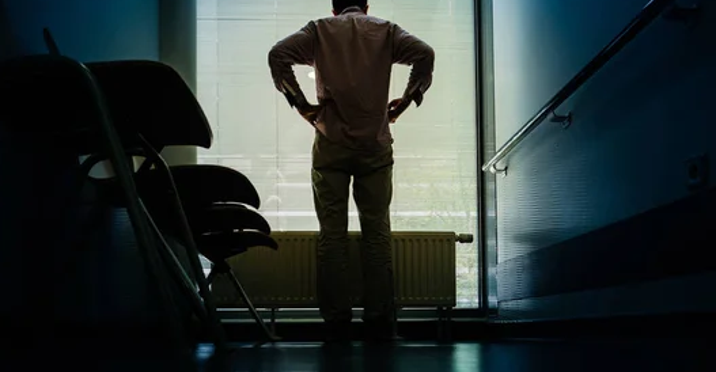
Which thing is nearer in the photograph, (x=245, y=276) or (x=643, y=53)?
(x=643, y=53)

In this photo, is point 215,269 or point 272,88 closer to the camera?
point 215,269

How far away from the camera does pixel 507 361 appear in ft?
4.86

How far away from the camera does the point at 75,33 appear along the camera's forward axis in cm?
249

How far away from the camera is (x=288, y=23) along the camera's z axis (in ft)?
14.5

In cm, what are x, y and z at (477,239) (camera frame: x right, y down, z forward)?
(69, 31, 431)

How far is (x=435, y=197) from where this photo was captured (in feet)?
14.3

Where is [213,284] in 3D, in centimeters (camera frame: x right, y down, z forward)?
(-75, 51, 388)

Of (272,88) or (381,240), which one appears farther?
(272,88)

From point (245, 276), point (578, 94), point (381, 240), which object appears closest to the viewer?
point (578, 94)

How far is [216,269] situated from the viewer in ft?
10.6

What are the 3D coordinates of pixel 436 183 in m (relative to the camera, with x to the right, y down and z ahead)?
(0.46, -0.01, 4.35)

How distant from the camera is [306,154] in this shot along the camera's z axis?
14.2ft

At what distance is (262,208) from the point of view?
4254 mm

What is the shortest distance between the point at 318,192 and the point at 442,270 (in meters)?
1.14

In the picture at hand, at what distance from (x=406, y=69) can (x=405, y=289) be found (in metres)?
1.29

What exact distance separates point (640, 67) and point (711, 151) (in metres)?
0.46

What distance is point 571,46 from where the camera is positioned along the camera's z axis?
2.88 m

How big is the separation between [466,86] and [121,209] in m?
2.38

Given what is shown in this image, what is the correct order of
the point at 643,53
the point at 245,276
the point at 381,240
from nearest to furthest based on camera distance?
the point at 643,53, the point at 381,240, the point at 245,276

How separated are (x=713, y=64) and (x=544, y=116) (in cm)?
106

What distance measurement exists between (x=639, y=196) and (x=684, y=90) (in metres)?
0.36

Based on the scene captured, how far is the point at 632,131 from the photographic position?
219cm
